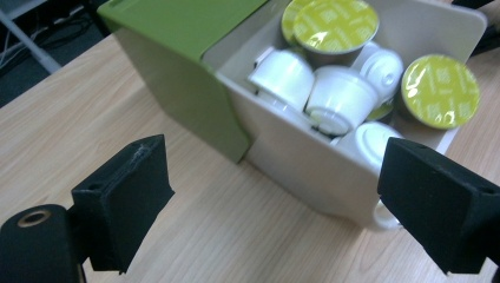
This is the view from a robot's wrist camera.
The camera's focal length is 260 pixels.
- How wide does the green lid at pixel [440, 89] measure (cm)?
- My estimate is 5.3 cm.
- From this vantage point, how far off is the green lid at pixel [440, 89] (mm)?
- Estimated at 175 mm.
